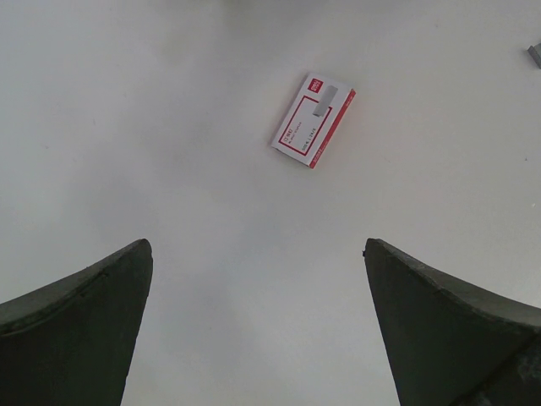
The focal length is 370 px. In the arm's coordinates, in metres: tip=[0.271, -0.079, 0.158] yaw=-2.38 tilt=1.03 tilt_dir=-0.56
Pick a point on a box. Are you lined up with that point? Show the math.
Box: at (314, 117)
Spot straight below the gripper: (331, 245)
Gap right in the picture ~ -0.011 m
Gap up in the picture ~ 0.102 m
Picture right, in the arm's axes = (cos(yaw), sin(yaw)) = (cos(-2.38), sin(-2.38)) = (-0.724, -0.690)
Picture up, in the arm's axes = (-sin(yaw), cos(yaw)) = (0.690, -0.724)
Move = gap right * picture right + gap up * picture up = -0.011 * (-0.724, -0.690) + 0.102 * (0.690, -0.724) = (0.078, -0.066) m
New position = tip + move = (0.271, -0.079) + (0.078, -0.066) = (0.349, -0.145) m
Length of the move = sqrt(0.078**2 + (-0.066)**2) = 0.102 m
Lined up (within 0.02 m)? 0.102 >= 0.02, so no
